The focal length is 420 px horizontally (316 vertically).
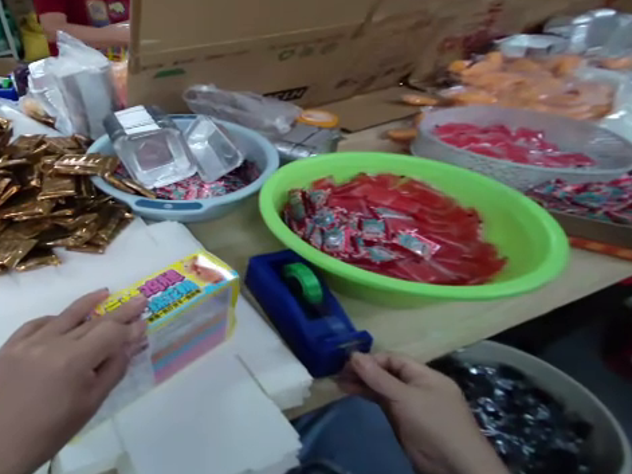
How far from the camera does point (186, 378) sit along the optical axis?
1.329 ft

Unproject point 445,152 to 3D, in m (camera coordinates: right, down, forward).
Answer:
(0.171, -0.162, 0.696)

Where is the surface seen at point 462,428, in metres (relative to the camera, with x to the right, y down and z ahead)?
(0.087, 0.172, 0.396)

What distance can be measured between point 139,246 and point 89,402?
310 millimetres

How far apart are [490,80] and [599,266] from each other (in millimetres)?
584

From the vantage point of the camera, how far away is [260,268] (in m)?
0.498

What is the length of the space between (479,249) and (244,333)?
1.071 ft

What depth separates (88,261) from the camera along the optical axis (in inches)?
19.05

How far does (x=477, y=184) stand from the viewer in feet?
2.185

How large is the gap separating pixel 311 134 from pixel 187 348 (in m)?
0.489

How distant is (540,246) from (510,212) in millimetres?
78

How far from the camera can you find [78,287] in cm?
44.8

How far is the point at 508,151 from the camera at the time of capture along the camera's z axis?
2.527 ft

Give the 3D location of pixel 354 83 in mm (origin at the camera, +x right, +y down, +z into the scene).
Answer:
(87, -434, 954)

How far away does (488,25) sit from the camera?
106.3 centimetres

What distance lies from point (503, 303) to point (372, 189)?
217 mm

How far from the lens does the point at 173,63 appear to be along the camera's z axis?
1.799 ft

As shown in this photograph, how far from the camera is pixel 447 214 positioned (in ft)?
2.250
